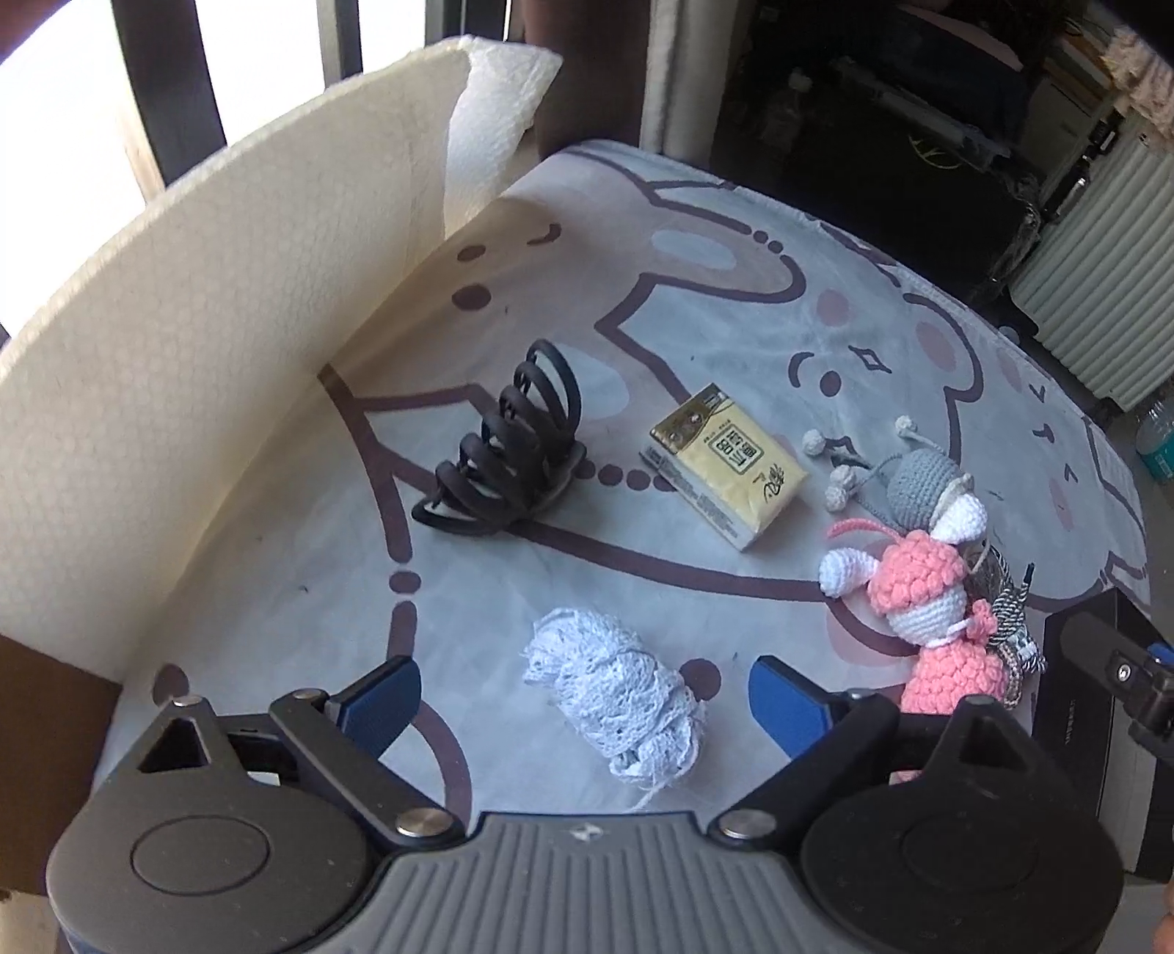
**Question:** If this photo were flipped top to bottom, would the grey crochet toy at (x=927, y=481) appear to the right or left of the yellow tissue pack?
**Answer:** right

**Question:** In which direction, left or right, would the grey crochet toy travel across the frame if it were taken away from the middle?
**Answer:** right

